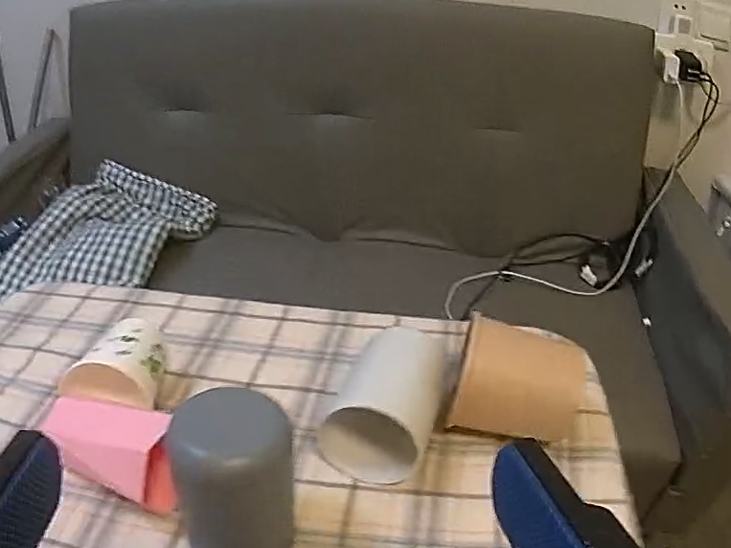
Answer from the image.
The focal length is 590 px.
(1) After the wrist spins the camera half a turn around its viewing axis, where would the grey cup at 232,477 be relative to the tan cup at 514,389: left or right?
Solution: right
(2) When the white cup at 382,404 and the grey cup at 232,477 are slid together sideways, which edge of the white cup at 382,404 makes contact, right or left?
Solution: left
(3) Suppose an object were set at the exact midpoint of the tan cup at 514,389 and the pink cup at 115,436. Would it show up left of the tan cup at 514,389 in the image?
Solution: yes
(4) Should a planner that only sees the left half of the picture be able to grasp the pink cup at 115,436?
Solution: yes
